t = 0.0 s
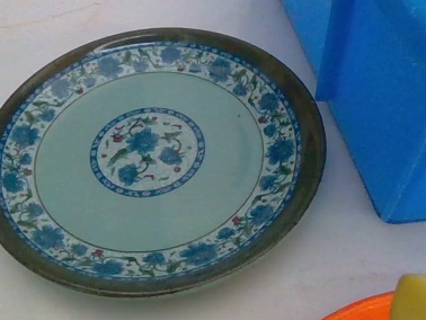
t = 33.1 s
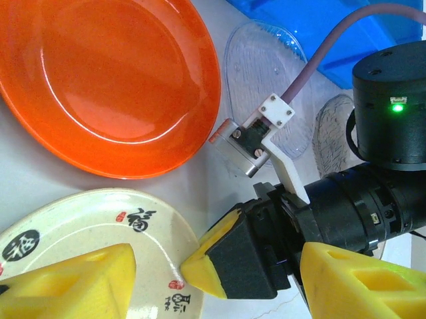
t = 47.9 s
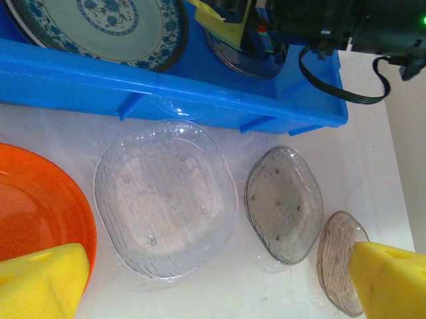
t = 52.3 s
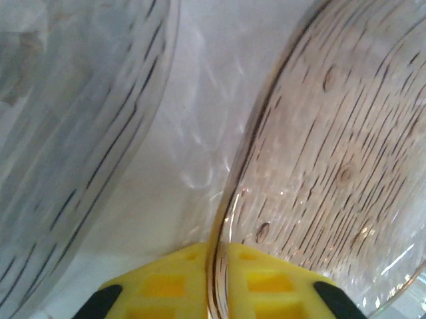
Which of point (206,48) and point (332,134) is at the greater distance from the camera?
point (332,134)
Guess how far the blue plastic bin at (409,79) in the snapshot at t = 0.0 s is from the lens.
roughly 139 millimeters
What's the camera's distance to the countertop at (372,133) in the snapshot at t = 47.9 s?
roughly 588 millimeters
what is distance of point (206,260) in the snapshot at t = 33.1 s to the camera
roughly 178 millimeters
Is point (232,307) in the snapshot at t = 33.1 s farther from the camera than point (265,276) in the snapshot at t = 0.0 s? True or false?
true
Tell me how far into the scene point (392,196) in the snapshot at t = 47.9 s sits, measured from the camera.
roughly 587 millimeters
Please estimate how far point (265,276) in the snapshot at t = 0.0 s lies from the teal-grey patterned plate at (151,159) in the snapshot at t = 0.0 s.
roughly 71 millimeters
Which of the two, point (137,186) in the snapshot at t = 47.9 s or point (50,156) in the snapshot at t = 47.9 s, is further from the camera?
point (137,186) in the snapshot at t = 47.9 s
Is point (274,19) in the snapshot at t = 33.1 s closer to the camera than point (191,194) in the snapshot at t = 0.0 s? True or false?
false
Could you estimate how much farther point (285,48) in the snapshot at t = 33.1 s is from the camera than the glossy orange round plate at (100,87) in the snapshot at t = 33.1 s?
roughly 145 millimeters
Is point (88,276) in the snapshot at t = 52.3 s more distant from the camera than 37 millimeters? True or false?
true
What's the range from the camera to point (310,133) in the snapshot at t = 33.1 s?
roughly 344 millimeters
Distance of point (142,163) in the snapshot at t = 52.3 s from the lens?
roughly 74 millimeters
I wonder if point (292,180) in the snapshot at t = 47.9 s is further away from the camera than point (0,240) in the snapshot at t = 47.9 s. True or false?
true
